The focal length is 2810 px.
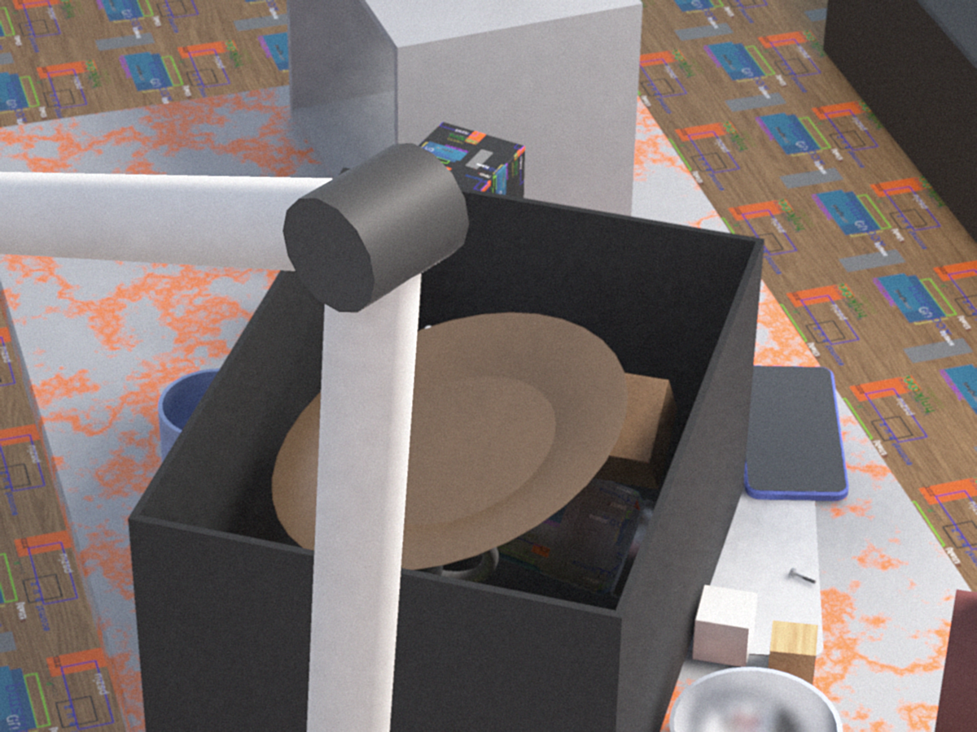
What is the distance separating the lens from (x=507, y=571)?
195.3 centimetres

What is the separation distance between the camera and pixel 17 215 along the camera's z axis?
52.53 inches

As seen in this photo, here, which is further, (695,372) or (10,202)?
(695,372)

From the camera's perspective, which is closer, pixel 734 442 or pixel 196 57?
pixel 734 442

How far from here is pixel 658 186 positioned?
7.725 ft

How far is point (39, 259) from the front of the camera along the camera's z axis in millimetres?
2258

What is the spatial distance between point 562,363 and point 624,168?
17.99 inches

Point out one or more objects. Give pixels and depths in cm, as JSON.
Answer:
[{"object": "plate", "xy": [482, 434], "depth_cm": 179.4}, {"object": "cube", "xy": [725, 625], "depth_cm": 186.3}]

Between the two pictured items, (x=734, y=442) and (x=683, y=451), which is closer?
(x=683, y=451)

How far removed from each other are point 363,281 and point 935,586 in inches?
35.28

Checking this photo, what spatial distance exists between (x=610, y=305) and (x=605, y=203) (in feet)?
0.99

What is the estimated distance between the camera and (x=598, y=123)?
7.224ft

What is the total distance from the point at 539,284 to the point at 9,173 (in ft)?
2.18

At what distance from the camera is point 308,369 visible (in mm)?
1951

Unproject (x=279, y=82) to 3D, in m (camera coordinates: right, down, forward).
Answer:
(-0.279, -0.379, 3.755)

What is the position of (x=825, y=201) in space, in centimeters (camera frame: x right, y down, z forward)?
(42.4, -20.8, 354.1)

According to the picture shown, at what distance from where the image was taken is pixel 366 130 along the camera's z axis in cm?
240.5

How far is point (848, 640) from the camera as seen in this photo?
6.256 ft
